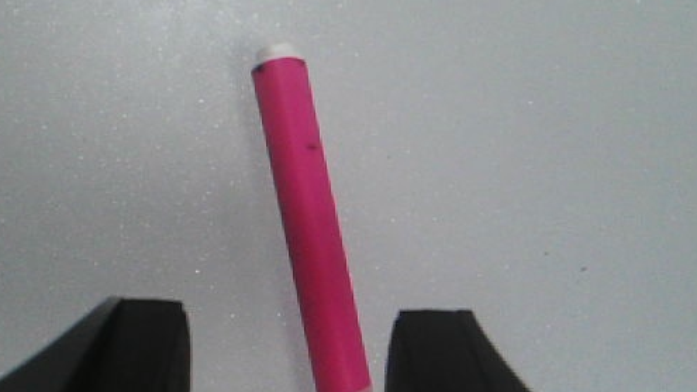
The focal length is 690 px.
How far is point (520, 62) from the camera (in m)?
0.205
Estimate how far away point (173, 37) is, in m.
0.204
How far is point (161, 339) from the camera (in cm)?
10.3
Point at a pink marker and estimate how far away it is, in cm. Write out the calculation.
Pixel: (279, 76)
Opposite edges: (299, 299), (351, 288)
Span in pixels = √((351 - 299)² + (299 - 288)²) = 53 px
True span ≈ 1.4 cm
Depth = focal length · true span / span in pixels = 690 · 1.4 / 53 = 18.2 cm
